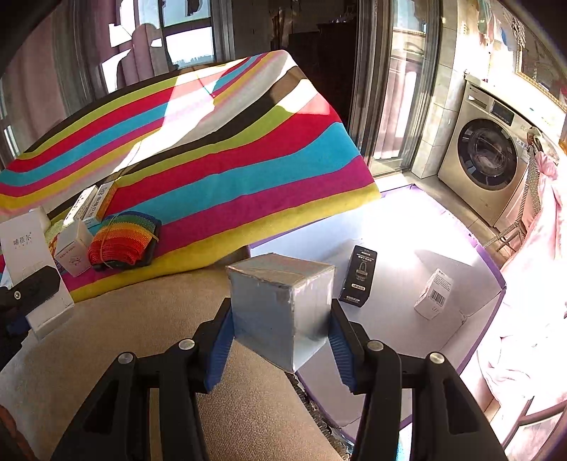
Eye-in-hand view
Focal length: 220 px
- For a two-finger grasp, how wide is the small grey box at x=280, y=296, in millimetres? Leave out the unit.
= 46
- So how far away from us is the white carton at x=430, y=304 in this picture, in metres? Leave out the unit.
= 0.263
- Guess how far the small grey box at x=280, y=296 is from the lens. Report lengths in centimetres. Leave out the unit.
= 8.2
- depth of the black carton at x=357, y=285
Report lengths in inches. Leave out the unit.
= 11.3
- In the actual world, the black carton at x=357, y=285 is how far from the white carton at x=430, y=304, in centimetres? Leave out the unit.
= 12.5
